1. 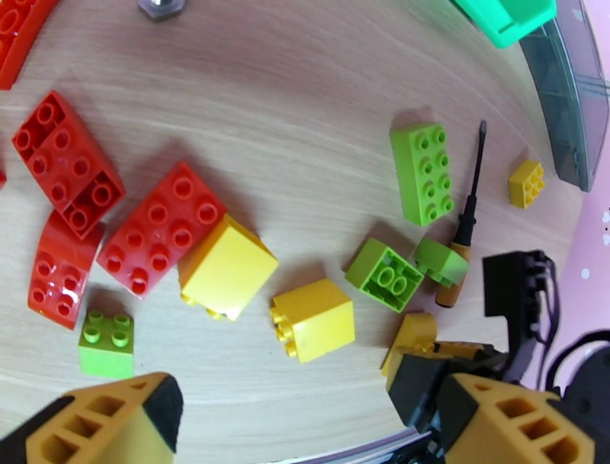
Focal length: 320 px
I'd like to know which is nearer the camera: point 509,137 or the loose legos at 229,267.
loose legos at 229,267

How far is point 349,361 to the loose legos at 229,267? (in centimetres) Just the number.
15.2

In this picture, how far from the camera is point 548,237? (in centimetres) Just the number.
36.7

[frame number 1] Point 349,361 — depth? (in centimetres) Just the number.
24.6

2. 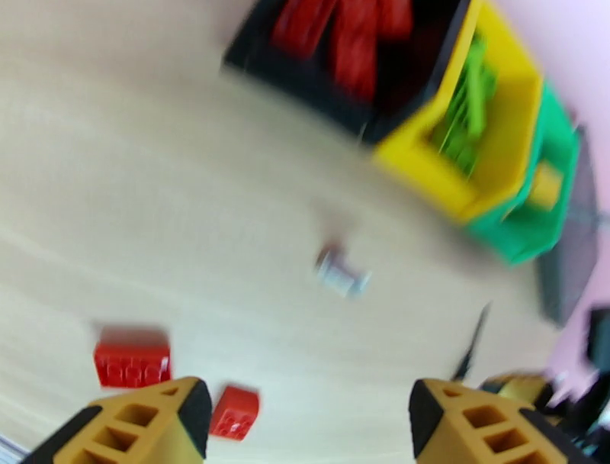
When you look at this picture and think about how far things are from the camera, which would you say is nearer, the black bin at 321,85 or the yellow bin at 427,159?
black bin

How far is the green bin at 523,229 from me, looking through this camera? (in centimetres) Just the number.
31.3

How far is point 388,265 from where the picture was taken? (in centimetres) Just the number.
28.5

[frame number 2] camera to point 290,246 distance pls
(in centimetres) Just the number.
24.6

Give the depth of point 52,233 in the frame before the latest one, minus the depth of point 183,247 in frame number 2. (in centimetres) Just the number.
-10.4

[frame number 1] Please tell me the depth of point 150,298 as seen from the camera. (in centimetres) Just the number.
16.0

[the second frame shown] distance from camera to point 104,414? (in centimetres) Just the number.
5.9

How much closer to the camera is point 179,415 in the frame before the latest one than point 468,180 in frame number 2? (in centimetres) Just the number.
17.6

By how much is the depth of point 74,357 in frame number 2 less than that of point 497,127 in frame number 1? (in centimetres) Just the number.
4.3

